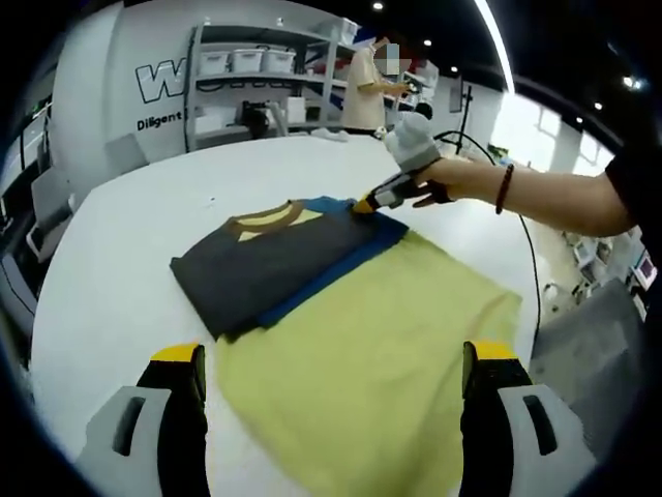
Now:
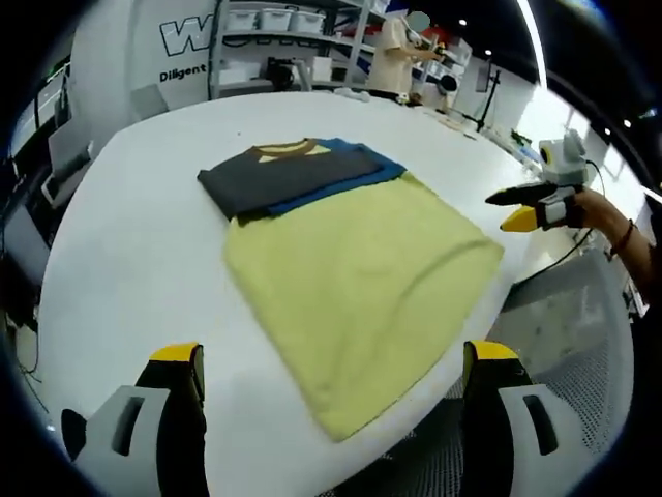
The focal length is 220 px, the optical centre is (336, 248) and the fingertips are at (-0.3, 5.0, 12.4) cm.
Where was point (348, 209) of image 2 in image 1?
[353, 296]
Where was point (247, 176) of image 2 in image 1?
[228, 267]
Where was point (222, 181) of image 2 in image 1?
[200, 277]
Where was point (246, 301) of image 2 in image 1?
[259, 445]
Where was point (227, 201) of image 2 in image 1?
[208, 310]
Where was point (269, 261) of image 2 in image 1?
[274, 394]
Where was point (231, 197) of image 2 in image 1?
[212, 304]
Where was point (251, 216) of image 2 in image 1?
[241, 329]
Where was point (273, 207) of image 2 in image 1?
[265, 314]
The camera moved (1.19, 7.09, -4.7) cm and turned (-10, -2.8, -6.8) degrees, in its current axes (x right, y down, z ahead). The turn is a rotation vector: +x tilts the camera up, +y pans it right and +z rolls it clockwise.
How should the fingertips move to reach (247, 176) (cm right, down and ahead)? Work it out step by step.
Same point in image 1: (228, 267)
Lens distortion: too large to triangulate
Depth ≈ 29.6 cm
Right of the camera ≈ -13.1 cm
Down from the camera ≈ -10.7 cm
Offset = (right, down, depth) - fingertips = (-13.1, -10.7, 29.6) - (-0.3, 5.0, 12.4) = (-12.8, -15.7, 17.2) cm
Between the fingers? no
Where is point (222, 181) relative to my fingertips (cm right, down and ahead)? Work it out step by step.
Same point in image 1: (200, 277)
Lens distortion: too large to triangulate
Depth ≈ 27.8 cm
Right of the camera ≈ -16.4 cm
Down from the camera ≈ -9.7 cm
Offset = (right, down, depth) - fingertips = (-16.4, -9.7, 27.8) - (-0.3, 5.0, 12.4) = (-16.1, -14.7, 15.4) cm
Between the fingers? no
